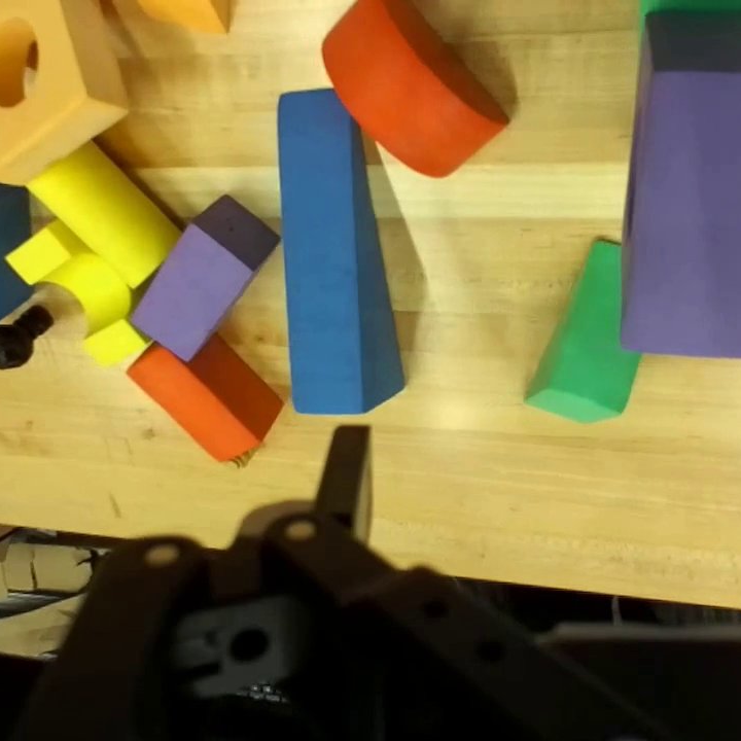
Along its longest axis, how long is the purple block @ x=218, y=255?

Roughly 8.3 centimetres.

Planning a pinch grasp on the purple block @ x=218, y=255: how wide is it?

Roughly 3.7 centimetres.

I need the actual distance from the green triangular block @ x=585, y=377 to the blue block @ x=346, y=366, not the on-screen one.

Roughly 11.0 centimetres.

